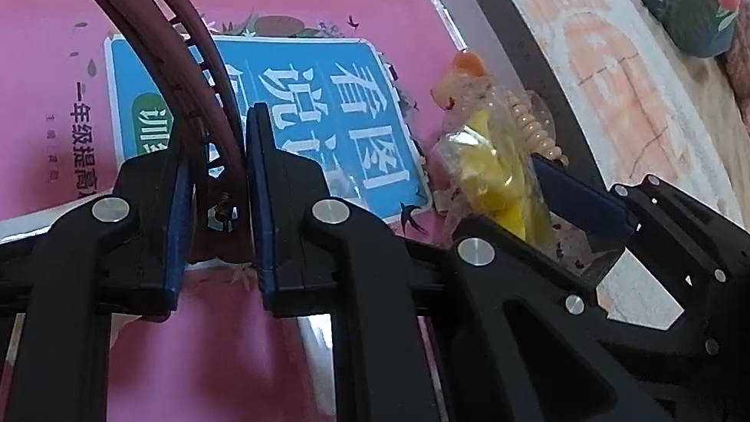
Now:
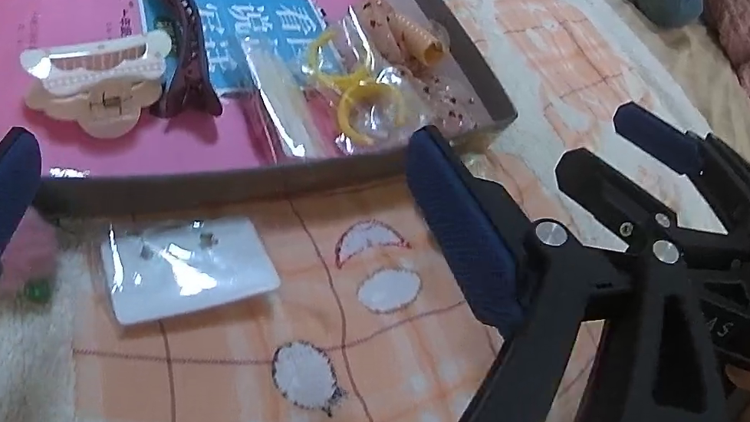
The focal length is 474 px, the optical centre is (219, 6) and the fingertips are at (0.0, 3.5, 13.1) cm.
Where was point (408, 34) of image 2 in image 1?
[515, 125]
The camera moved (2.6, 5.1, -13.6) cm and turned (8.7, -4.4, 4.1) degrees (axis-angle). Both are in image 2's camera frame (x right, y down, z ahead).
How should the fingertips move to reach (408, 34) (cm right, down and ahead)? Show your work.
In image 1: (515, 125)
Lens distortion: too large to triangulate
Depth ≈ 28.6 cm
Right of the camera ≈ 12.1 cm
Down from the camera ≈ 1.7 cm
Offset = (right, down, depth) - fingertips = (12.1, 1.7, 28.6) - (0.0, 3.5, 13.1) = (12.1, -1.8, 15.5) cm
Would closing now pinch that exact spot? no
